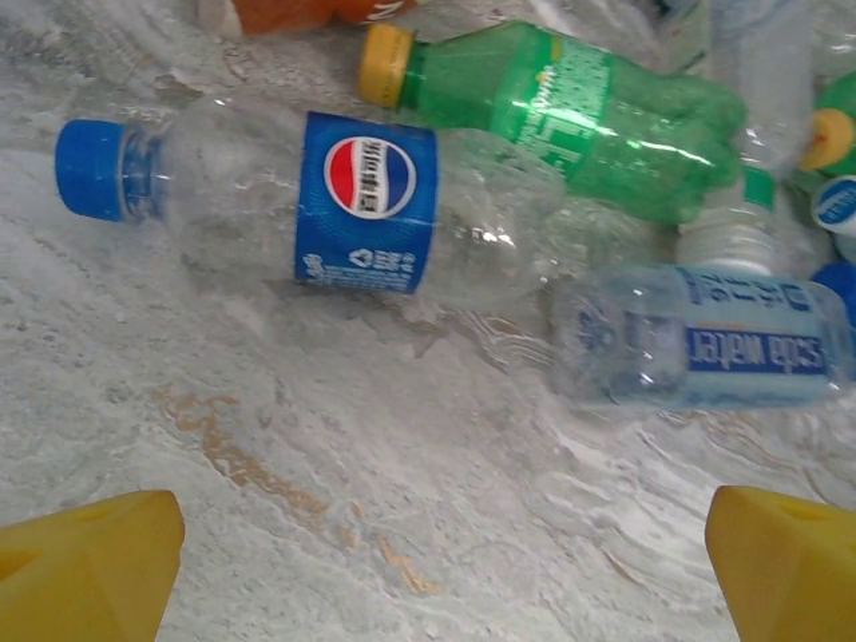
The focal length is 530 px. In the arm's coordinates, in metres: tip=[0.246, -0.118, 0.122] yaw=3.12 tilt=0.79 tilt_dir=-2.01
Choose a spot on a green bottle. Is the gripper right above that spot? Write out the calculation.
Green bottle: pixel (589, 121)
Where the gripper would land: (329, 491)
Gap right in the image ≈ 0.079 m
Gap up in the image ≈ 0.134 m
Image right, in the arm's axes = (cos(yaw), sin(yaw)) = (cos(3.12), sin(3.12)) = (-1.000, 0.022)
Image up, in the arm's axes = (-sin(yaw), cos(yaw)) = (-0.022, -1.000)
Move = gap right · image right + gap up · image up = 0.079 · (-1.000, 0.022) + 0.134 · (-0.022, -1.000) = (-0.082, -0.132) m
Target = tip + move = (0.246, -0.118) + (-0.082, -0.132) = (0.164, -0.250) m
Distance to move = √((-0.082)² + (-0.132)²) = 0.155 m
Lined up (within 0.02 m)? 0.155 ≥ 0.02, so no
